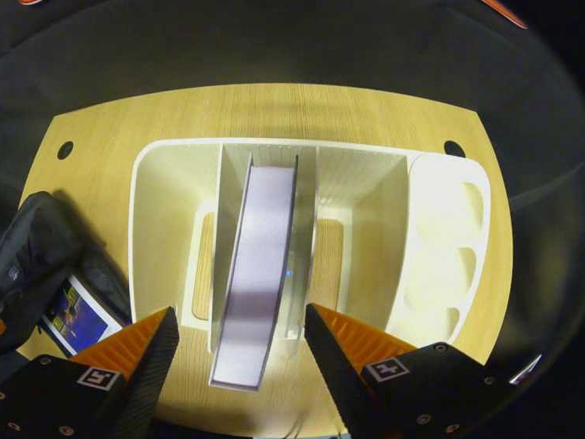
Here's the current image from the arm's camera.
* **farther from viewpoint the surface at 238,387 vs the surface at 199,393:** The surface at 199,393.
* **camera range to the surface at 436,301:** 0.204 m.
* **depth reading for the surface at 415,293:** 0.203 m.
* **the surface at 186,346 z distance from camera:** 0.313 m.
* **nearer to lens (the surface at 37,179 / the surface at 247,46):** The surface at 247,46.
